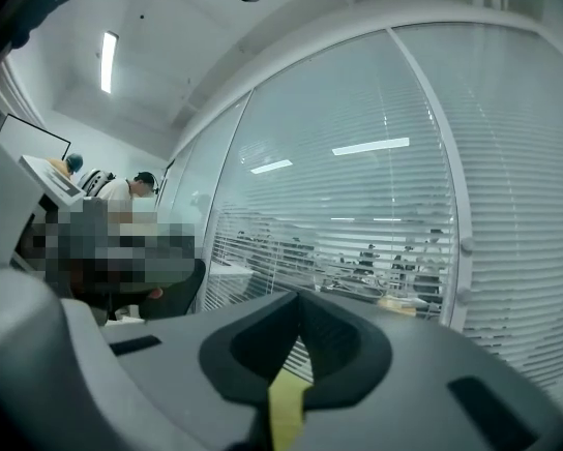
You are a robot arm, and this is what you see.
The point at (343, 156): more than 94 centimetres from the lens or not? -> no
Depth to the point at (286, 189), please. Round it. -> 57 centimetres
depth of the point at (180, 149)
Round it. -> 225 centimetres
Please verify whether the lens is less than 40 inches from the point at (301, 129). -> yes
